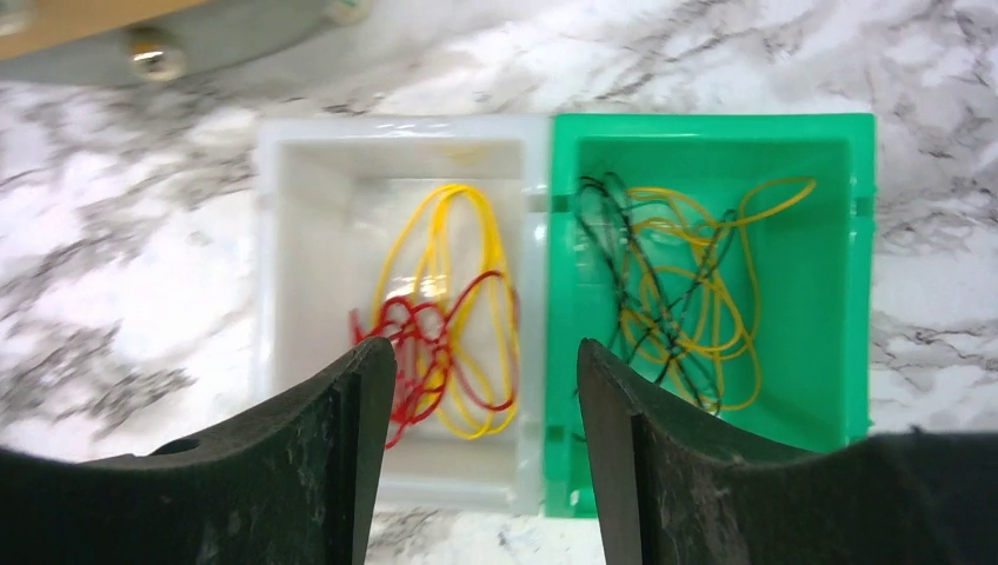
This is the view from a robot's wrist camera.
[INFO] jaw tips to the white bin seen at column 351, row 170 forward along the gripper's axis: 0.124 metres.
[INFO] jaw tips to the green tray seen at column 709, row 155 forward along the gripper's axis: 0.092 metres.
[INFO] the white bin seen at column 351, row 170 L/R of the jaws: Left.
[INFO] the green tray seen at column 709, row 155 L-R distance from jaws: Right 0.090 metres.
